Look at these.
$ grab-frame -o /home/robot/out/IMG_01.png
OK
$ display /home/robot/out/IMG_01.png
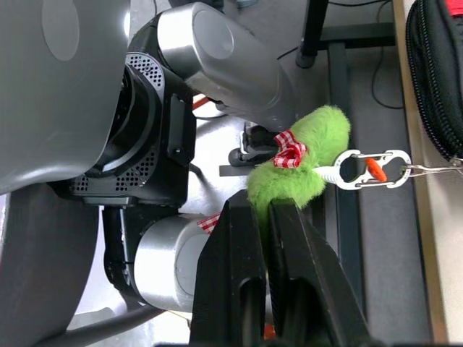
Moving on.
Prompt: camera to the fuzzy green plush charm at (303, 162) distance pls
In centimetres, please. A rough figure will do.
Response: 9

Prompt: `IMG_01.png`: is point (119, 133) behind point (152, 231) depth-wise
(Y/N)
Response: N.

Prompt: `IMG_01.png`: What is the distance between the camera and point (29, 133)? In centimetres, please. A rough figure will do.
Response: 11

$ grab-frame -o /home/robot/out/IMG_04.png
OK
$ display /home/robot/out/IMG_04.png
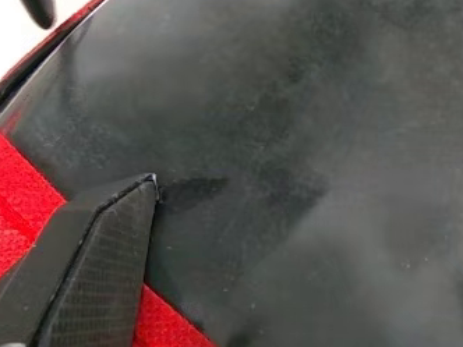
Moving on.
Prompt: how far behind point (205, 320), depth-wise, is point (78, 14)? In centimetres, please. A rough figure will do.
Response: 4

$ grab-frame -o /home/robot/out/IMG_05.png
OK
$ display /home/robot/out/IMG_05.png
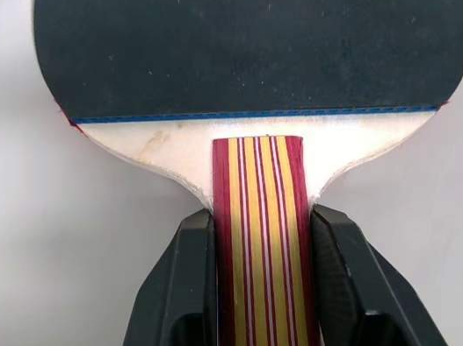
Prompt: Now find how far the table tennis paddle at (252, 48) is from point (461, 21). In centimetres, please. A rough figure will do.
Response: 6

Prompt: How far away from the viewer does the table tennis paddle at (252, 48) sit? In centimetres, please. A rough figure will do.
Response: 10

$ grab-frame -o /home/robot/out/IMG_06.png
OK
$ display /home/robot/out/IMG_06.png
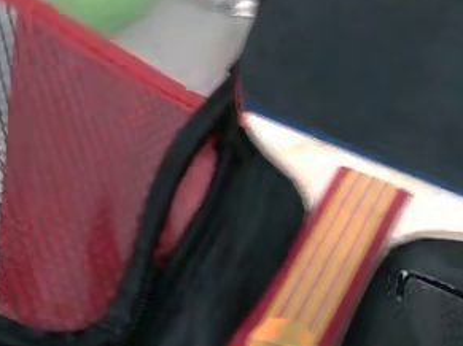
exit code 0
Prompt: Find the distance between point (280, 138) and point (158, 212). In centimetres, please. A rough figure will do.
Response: 6

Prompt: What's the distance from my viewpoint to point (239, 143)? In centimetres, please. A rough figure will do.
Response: 26

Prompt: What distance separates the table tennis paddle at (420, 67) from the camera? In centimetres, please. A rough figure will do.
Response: 28

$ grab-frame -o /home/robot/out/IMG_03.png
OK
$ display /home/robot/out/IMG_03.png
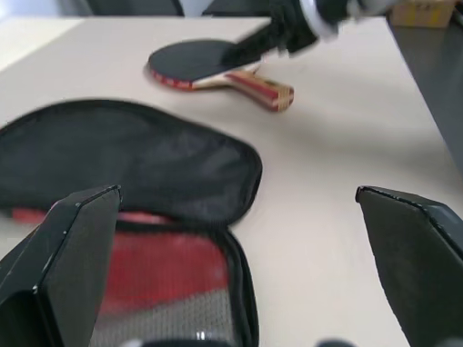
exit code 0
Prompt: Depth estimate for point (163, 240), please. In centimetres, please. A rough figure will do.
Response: 24

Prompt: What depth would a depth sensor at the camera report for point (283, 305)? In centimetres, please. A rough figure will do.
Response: 22

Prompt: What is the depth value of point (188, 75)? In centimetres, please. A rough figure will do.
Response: 44

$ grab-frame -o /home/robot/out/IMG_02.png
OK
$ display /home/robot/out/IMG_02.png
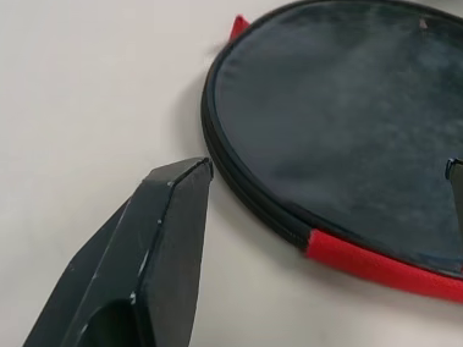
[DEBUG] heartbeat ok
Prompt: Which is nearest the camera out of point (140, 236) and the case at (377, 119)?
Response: point (140, 236)

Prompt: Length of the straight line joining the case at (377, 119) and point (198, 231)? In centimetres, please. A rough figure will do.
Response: 15

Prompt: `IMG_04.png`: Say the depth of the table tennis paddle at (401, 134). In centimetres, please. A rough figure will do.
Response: 11

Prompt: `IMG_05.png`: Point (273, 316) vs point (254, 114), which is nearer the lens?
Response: point (273, 316)

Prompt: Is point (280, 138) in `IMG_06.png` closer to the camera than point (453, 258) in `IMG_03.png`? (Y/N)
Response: N.

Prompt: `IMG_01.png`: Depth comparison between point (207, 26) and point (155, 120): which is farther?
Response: point (207, 26)

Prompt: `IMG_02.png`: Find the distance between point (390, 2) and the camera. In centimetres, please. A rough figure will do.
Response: 28

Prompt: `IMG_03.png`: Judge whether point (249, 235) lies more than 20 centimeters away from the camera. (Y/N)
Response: Y.

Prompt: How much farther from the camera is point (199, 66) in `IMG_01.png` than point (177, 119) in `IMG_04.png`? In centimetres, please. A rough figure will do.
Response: 16

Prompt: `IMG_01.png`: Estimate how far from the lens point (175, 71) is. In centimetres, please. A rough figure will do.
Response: 29

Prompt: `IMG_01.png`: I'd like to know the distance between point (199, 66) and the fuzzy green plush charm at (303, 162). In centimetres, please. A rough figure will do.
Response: 22

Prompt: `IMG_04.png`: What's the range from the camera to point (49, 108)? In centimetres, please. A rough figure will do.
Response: 12

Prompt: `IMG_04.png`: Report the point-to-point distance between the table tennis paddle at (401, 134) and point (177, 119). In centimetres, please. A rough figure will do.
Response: 5

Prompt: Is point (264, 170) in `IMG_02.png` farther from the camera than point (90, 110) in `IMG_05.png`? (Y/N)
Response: Y.

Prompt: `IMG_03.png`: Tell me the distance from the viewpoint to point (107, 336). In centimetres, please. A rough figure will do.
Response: 20

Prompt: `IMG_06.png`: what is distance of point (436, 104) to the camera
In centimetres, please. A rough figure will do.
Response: 26

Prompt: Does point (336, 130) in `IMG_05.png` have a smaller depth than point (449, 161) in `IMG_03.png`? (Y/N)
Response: Y.

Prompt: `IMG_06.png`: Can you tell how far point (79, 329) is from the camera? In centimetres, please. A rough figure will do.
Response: 21

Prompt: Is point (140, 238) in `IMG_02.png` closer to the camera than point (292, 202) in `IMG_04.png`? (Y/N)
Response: Y.

